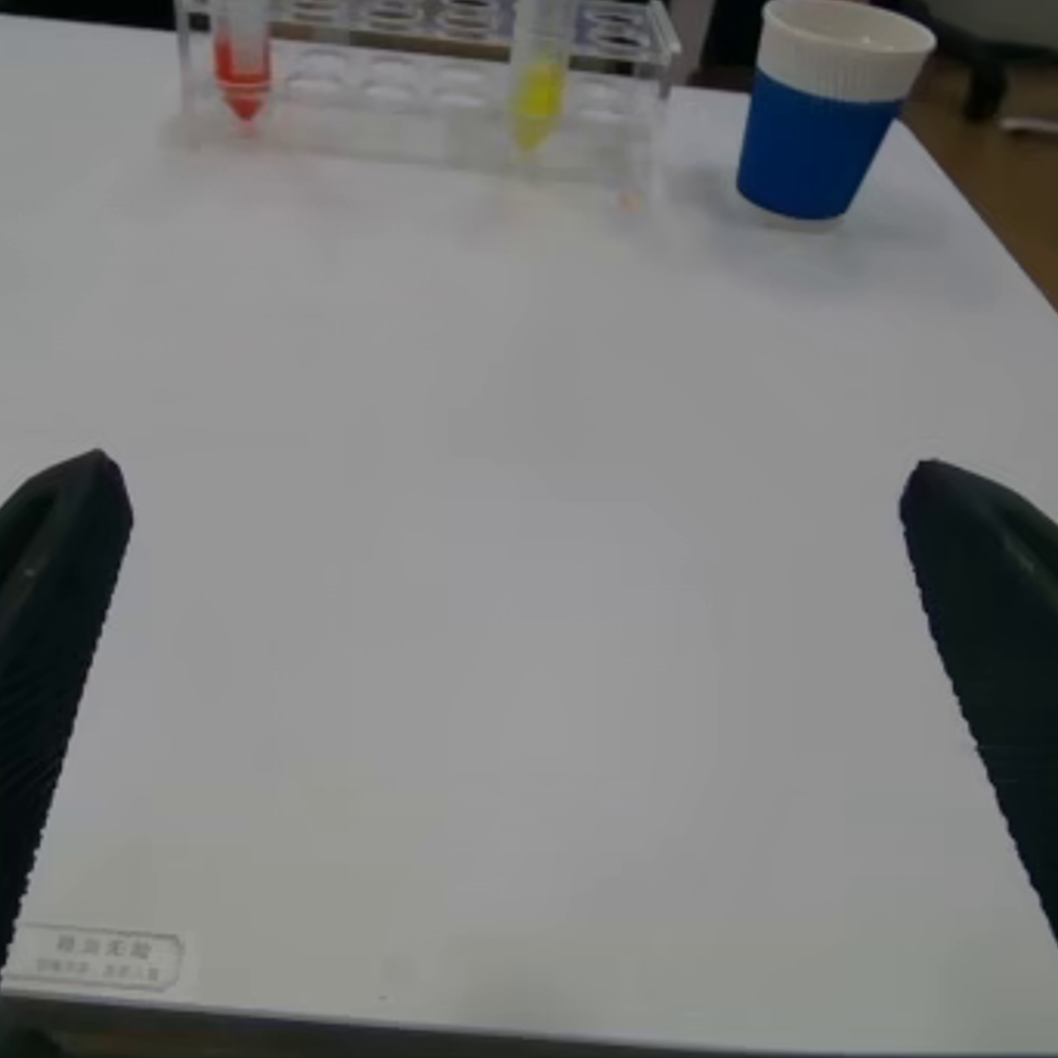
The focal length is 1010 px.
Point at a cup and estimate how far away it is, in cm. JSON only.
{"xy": [842, 54], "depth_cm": 43.4}
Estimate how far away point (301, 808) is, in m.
0.242
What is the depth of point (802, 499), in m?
0.346
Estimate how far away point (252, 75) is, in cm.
49.1
